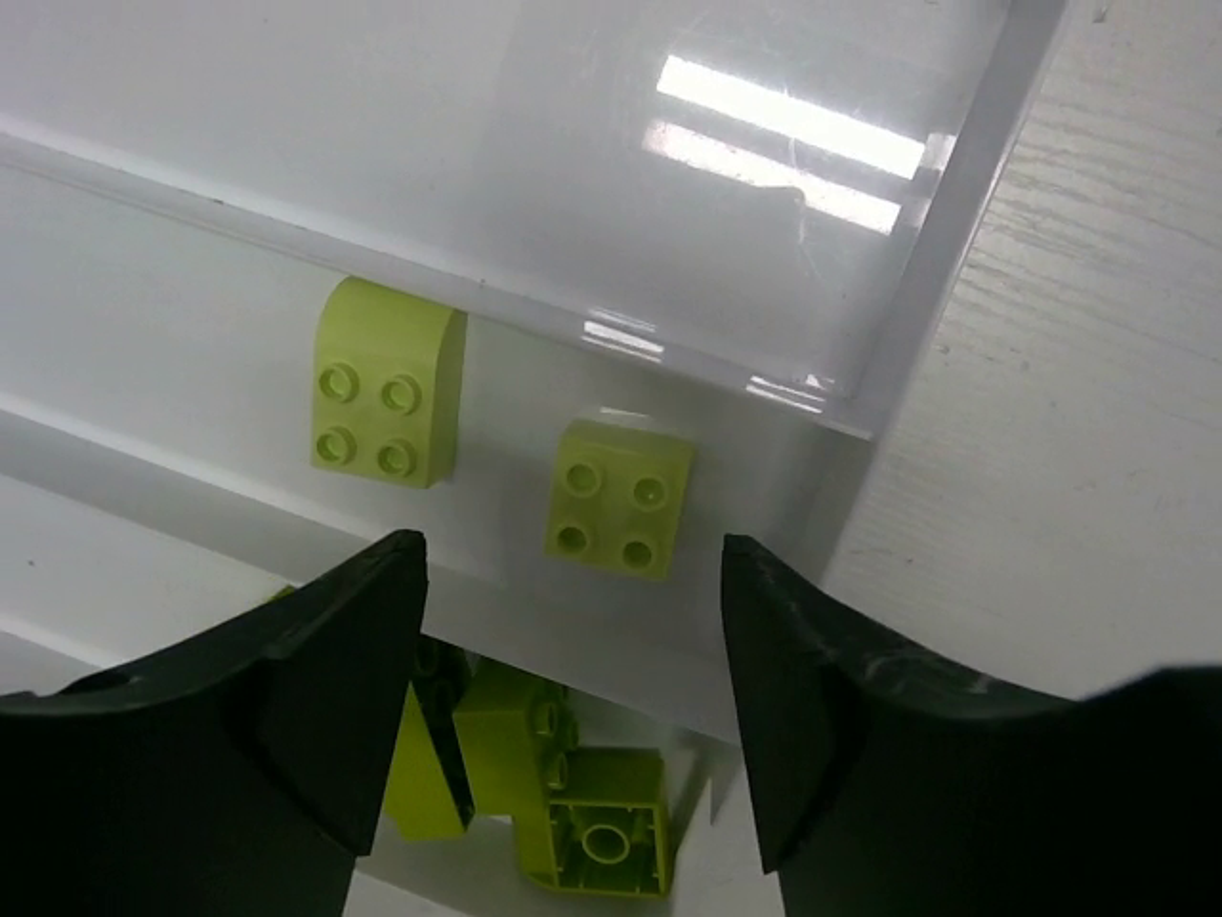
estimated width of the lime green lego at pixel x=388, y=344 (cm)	3.5
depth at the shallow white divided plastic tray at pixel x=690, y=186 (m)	0.175
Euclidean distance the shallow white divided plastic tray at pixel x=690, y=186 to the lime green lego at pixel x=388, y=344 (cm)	8.1
